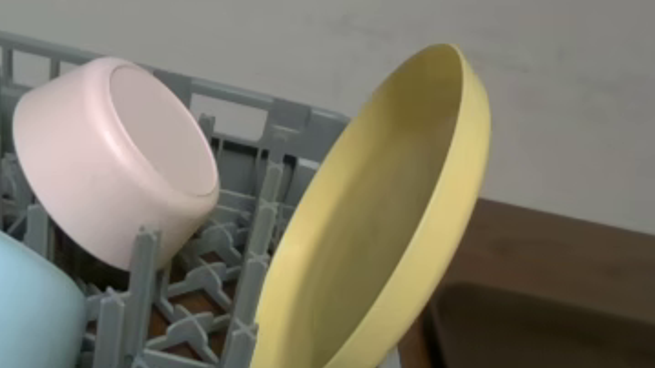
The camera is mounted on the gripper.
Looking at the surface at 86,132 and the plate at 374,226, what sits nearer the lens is the surface at 86,132.
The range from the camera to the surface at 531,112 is 63.3 cm.
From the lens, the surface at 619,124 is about 64.7 cm away.
